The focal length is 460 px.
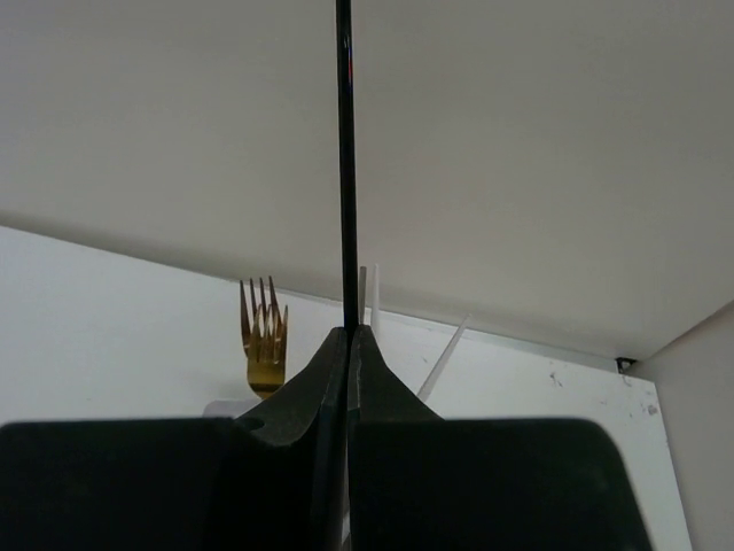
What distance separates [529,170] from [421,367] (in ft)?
0.682

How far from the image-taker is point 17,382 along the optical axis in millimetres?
365

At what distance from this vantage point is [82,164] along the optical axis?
376 millimetres

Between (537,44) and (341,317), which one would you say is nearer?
(537,44)

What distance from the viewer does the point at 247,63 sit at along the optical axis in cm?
28.1

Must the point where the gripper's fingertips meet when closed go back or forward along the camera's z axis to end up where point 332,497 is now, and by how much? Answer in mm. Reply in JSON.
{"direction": "back", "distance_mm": 96}

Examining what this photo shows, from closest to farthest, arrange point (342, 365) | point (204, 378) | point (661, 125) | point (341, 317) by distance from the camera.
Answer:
1. point (342, 365)
2. point (661, 125)
3. point (204, 378)
4. point (341, 317)

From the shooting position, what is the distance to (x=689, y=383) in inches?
16.53

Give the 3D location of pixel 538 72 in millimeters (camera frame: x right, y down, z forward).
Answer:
(97, -118, 258)

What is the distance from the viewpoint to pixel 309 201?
14.59 inches

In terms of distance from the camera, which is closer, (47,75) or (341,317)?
(47,75)

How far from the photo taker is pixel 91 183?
393 mm

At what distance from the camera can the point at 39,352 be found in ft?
1.252

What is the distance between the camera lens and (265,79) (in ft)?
0.944

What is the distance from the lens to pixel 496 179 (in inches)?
12.72

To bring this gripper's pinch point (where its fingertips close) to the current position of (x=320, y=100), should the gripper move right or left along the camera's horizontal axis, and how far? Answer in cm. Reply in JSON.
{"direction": "left", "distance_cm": 2.7}

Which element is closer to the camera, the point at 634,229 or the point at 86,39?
the point at 86,39

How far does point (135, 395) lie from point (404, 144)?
29.5cm

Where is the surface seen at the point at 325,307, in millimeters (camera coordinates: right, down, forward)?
(-44, 28, 453)

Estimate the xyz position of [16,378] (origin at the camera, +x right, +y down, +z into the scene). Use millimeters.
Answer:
(-289, 81, 367)

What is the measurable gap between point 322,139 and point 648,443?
401 millimetres

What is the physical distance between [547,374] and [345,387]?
15.88 inches

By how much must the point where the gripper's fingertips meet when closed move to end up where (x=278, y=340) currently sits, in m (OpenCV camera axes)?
(-0.051, 0.018, 0.128)

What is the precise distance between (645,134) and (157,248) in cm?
42.9

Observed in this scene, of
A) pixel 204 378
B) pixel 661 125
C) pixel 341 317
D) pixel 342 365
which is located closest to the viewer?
pixel 342 365

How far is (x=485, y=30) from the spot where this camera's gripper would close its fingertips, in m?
0.194

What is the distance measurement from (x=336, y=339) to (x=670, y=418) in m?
0.443
